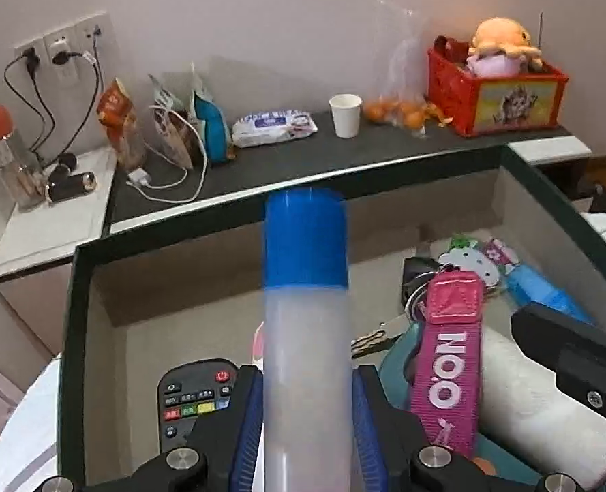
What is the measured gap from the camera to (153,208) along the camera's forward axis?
839 millimetres

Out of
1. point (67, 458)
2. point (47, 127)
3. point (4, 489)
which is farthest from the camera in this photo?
point (47, 127)

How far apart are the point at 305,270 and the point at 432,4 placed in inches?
40.74

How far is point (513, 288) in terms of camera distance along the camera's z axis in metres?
0.223

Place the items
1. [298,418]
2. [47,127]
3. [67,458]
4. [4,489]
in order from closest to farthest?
[298,418] → [67,458] → [4,489] → [47,127]

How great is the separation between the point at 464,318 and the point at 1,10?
3.586 feet

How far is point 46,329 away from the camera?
850 millimetres

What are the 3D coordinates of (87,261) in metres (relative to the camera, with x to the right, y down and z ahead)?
(-0.123, 0.007, 0.218)

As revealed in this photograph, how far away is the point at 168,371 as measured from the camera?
0.206m

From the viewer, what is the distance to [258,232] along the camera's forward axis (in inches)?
9.54

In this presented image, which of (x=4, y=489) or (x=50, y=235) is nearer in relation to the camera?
(x=4, y=489)

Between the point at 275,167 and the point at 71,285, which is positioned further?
the point at 275,167

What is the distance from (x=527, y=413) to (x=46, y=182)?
3.288ft

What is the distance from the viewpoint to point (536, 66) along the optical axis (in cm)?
87.1

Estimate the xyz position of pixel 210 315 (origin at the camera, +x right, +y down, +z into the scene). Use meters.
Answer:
(-0.055, 0.041, 0.241)

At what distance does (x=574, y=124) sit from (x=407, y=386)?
57.70 inches

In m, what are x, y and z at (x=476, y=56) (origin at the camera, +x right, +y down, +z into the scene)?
(0.416, -0.460, 0.879)

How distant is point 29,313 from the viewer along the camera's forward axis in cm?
80.1

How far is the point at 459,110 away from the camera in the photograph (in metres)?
0.936

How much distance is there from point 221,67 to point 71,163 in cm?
43.7

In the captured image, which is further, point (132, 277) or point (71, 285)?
point (132, 277)

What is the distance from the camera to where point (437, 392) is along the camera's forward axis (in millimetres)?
146

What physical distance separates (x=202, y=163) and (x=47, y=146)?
436mm
